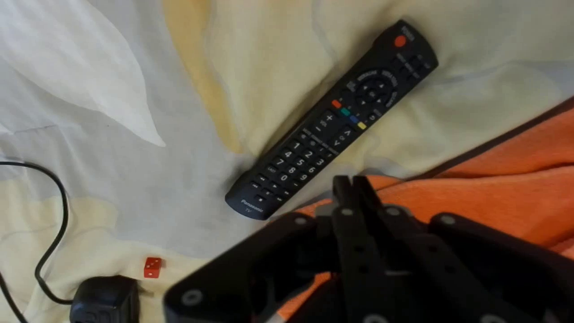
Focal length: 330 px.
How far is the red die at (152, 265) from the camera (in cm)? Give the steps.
Actual size ~ 2.2 cm
Edge pixels: (150, 278), (155, 257)
Size in the image = sqrt((155 - 150)**2 + (278 - 257)**2) = 22 px
Depth = focal length * actual size / size in the image = 330 * 2.2 / 22 = 33.0 cm
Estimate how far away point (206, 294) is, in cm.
8.5
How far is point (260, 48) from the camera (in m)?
0.255
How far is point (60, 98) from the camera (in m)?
0.285
